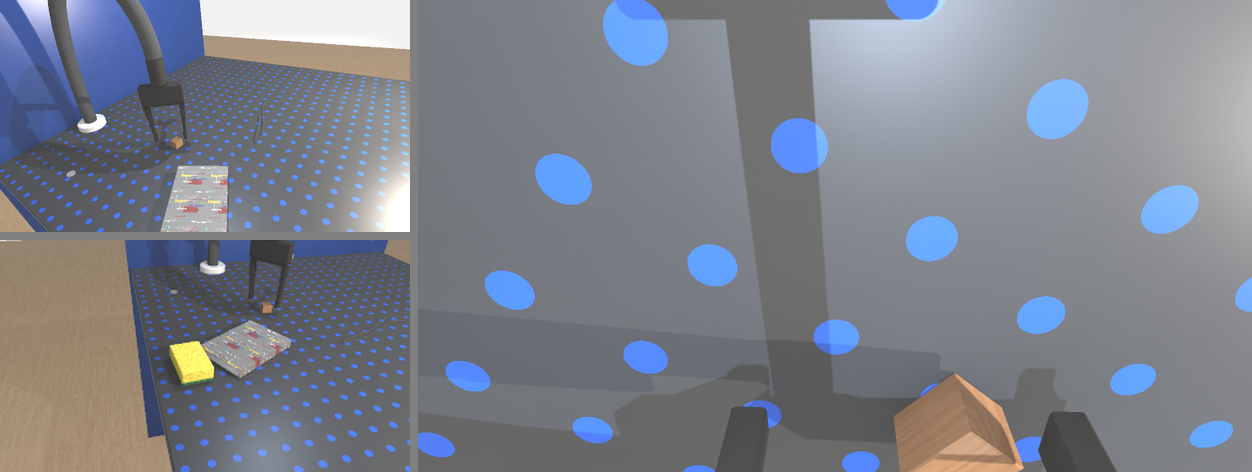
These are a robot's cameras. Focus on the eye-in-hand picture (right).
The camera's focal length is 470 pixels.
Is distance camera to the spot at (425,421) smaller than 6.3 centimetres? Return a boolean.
false
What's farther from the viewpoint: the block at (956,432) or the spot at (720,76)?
the block at (956,432)
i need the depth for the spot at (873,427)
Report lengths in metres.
0.154 metres
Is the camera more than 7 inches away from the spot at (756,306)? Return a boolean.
false
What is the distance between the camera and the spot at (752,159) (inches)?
4.3 inches
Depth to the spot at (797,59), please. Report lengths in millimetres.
99 millimetres
